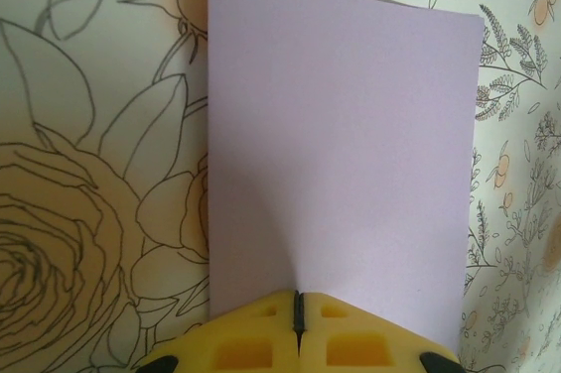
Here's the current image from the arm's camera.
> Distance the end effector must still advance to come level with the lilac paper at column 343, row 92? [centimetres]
1.5 cm or so.
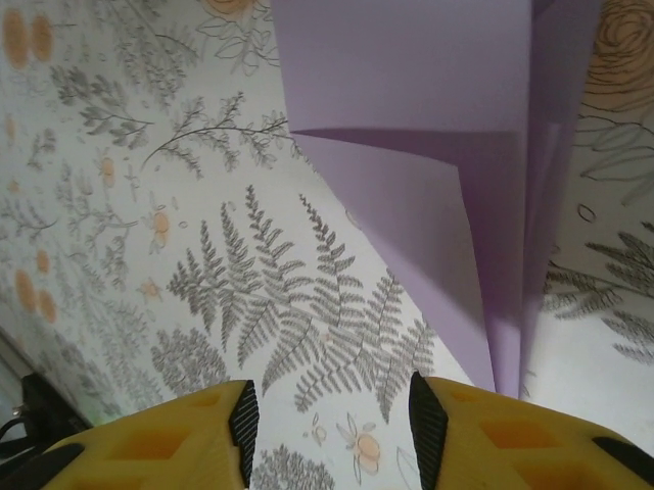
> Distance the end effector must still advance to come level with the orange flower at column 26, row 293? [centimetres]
23.0 cm or so.
